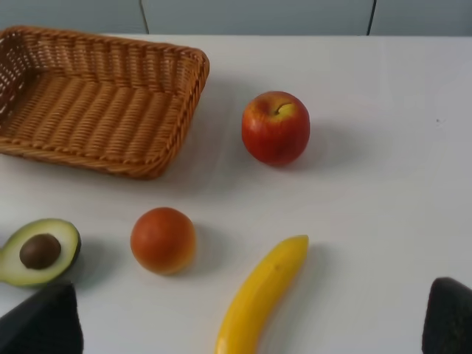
Q1. What lateral offset do the fingertips have to make up to be aligned with the avocado at (43, 248)? Don't use digits.
A1. left by eighteen centimetres

Q2. Would the hand remain short of the avocado at (43, 248) following a 50 centimetres forward move along its axis?
A2. nope

